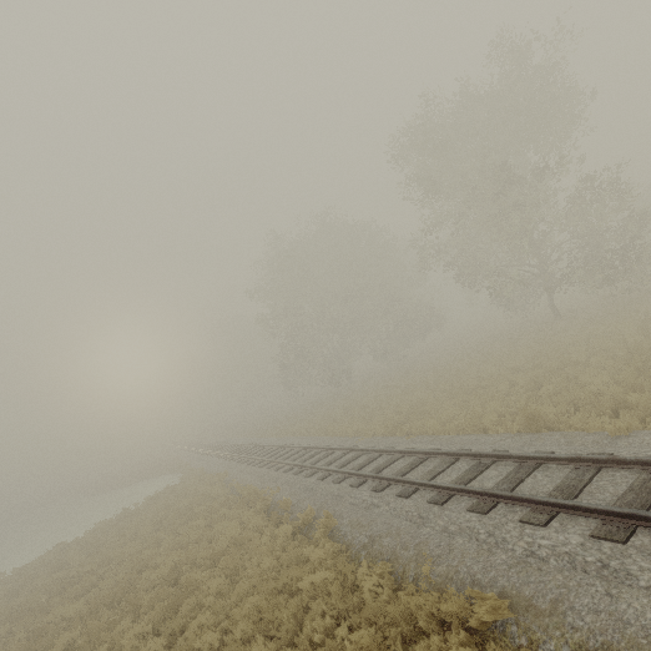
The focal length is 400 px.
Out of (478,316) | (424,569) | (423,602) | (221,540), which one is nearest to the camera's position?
(423,602)

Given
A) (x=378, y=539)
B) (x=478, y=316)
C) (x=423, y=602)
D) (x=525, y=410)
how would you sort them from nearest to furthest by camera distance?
(x=423, y=602)
(x=378, y=539)
(x=525, y=410)
(x=478, y=316)

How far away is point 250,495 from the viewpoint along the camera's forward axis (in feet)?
52.8

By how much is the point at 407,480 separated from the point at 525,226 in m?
18.9

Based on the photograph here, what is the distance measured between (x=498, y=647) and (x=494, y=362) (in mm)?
19277

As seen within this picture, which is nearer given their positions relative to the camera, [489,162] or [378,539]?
[378,539]

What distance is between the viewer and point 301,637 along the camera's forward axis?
683cm

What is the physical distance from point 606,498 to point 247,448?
81.9ft

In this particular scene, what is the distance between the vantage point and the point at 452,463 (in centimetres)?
1035

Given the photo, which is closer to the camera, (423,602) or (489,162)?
(423,602)

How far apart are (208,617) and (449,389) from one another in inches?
563

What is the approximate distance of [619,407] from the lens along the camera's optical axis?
34.5 ft

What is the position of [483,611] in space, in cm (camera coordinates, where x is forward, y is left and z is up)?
(522, -218, -397)

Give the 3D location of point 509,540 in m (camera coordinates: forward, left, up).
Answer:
(6.50, -3.12, -3.67)

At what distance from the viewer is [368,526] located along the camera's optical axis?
30.5ft

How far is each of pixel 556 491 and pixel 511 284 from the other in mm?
18750

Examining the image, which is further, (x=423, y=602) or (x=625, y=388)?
(x=625, y=388)

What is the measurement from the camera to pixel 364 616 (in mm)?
6363

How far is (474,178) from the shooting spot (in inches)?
968

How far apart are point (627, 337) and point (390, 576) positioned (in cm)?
1372

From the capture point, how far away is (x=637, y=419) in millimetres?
9267
